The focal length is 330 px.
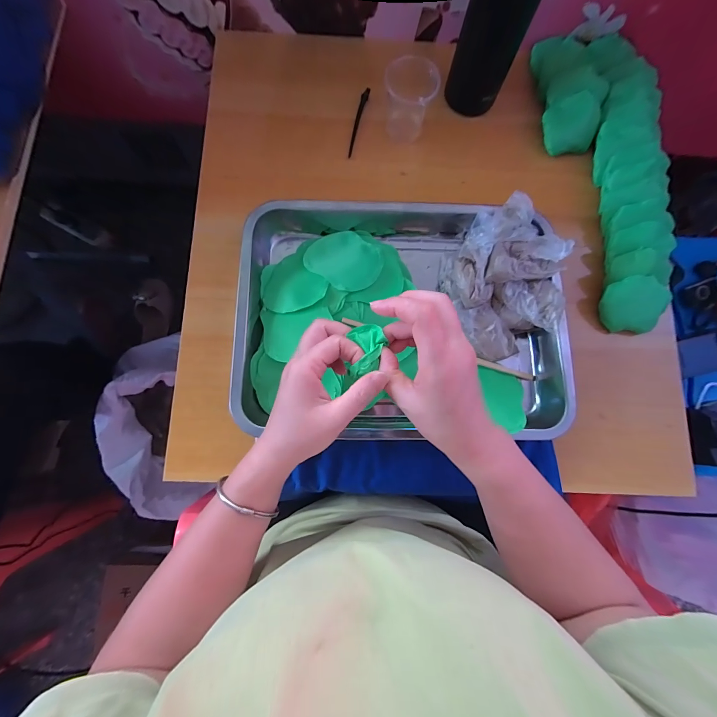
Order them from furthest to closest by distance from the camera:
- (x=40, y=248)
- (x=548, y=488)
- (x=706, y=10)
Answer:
(x=706, y=10) → (x=40, y=248) → (x=548, y=488)

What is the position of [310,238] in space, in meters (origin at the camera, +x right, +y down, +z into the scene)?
(-0.061, -0.151, 0.417)

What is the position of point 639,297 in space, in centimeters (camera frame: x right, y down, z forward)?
(33.1, -7.2, 39.0)

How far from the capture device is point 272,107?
1.526 feet

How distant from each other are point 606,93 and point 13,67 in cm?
74.4

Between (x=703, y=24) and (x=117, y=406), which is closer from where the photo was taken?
(x=117, y=406)

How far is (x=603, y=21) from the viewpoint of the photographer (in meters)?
0.49

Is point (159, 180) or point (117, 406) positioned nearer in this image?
point (117, 406)

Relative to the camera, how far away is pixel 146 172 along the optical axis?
882mm

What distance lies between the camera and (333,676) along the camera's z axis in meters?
0.18

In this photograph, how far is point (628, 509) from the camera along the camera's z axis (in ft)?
2.33

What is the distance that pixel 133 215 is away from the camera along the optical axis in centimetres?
90.8

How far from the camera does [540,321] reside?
372 mm

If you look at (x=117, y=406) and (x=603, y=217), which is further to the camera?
(x=117, y=406)

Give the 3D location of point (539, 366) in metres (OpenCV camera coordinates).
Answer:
(0.208, 0.009, 0.380)

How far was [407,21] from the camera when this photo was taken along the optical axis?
1.595 feet

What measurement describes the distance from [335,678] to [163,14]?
0.79 m

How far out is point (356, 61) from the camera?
19.39 inches

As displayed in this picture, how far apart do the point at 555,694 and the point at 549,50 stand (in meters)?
0.72

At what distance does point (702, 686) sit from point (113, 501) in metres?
0.98

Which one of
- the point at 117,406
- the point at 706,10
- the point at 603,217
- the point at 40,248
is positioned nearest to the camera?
the point at 603,217

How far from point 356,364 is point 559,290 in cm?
26.5

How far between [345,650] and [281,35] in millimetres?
738
